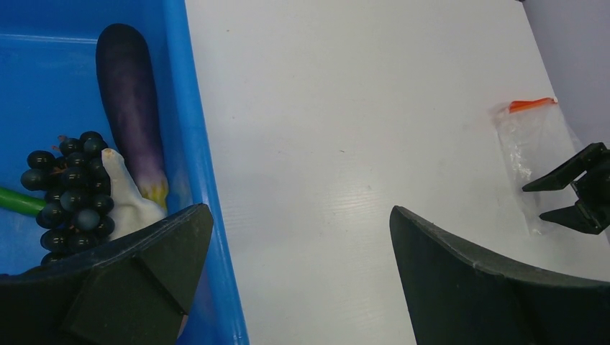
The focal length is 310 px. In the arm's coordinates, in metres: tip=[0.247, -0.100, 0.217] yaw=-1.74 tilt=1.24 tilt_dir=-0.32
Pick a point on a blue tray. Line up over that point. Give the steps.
Blue tray: pixel (52, 29)
Spot straight below the gripper: (228, 247)
Offset right in the picture ≈ -0.196 m
Offset up in the picture ≈ 0.206 m
Picture right, in the arm's axes = (cos(yaw), sin(yaw)) = (cos(-1.74), sin(-1.74)) = (-0.168, -0.986)
Picture up, in the arm's axes = (-sin(yaw), cos(yaw)) = (0.986, -0.168)
Move = offset right × picture right + offset up × picture up = -0.196 × (-0.168, -0.986) + 0.206 × (0.986, -0.168) = (0.236, 0.159) m
Goal = tip + move = (0.247, -0.100) + (0.236, 0.159) = (0.483, 0.059) m
Length of the move = √(0.236² + 0.159²) = 0.285 m
Lined up before moving (within 0.02 m)? 0.285 ≥ 0.02, so no
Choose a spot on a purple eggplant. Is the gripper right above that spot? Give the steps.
Purple eggplant: pixel (126, 80)
Spot straight below the gripper: (228, 247)
Offset right in the picture ≈ -0.116 m
Offset up in the picture ≈ 0.146 m
Picture right, in the arm's axes = (cos(yaw), sin(yaw)) = (cos(-1.74), sin(-1.74)) = (-0.168, -0.986)
Picture up, in the arm's axes = (-sin(yaw), cos(yaw)) = (0.986, -0.168)
Move = offset right × picture right + offset up × picture up = -0.116 × (-0.168, -0.986) + 0.146 × (0.986, -0.168) = (0.163, 0.090) m
Goal = tip + move = (0.247, -0.100) + (0.163, 0.090) = (0.410, -0.010) m
Length of the move = √(0.163² + 0.090²) = 0.186 m
Lined up (within 0.02 m)? 0.186 ≥ 0.02, so no
